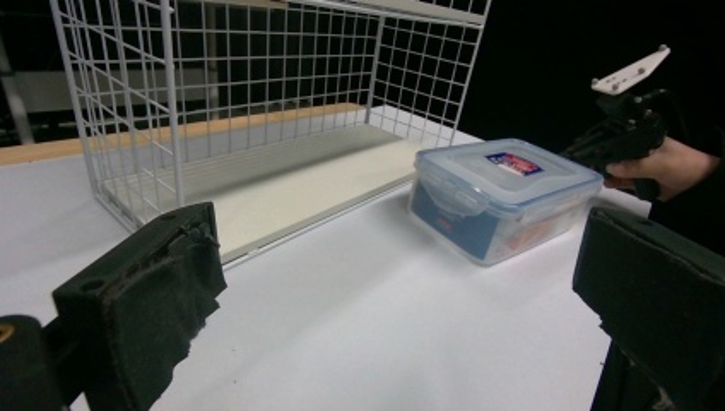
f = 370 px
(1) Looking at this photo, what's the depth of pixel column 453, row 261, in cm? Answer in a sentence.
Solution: The range from the camera to pixel column 453, row 261 is 34.0cm.
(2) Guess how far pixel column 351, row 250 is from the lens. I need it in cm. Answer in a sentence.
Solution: Looking through the camera, pixel column 351, row 250 is about 32.9cm away.
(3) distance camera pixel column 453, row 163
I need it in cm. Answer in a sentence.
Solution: Pixel column 453, row 163 appears at a camera distance of 36.7cm.
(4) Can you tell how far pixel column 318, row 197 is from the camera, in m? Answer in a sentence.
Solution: Pixel column 318, row 197 appears at a camera distance of 0.377m.
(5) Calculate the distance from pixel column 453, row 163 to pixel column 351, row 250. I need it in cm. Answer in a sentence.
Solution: Pixel column 453, row 163 and pixel column 351, row 250 are 13.5cm apart.
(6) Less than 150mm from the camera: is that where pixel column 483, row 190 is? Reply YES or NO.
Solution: NO
